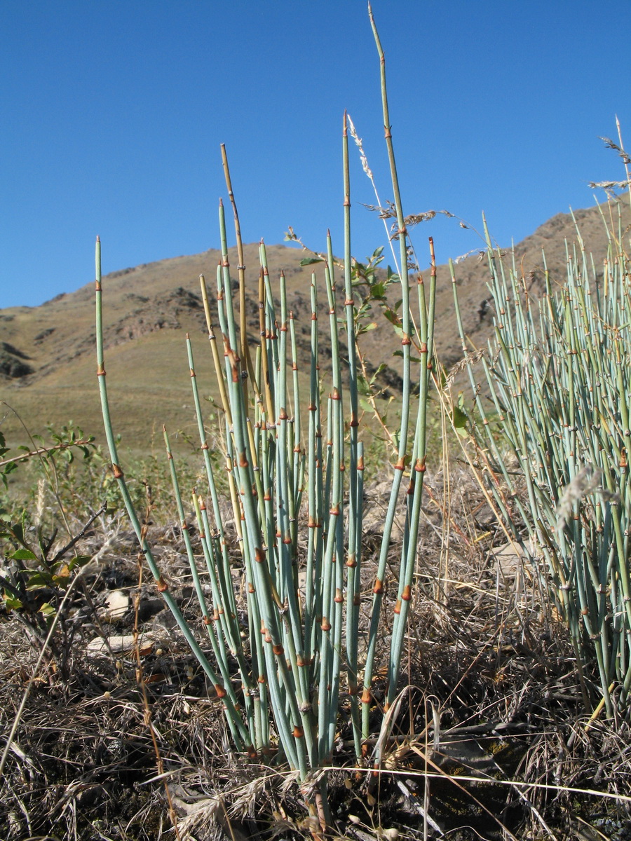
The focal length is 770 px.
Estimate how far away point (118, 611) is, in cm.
56.0
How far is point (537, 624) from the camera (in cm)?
47.7
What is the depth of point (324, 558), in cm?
38.3
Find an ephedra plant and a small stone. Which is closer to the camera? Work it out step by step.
Ephedra plant: pixel (296, 506), depth ~ 40.3 cm
Small stone: pixel (119, 644), depth ~ 51.3 cm
Depths: 40.3 < 51.3
Answer: ephedra plant
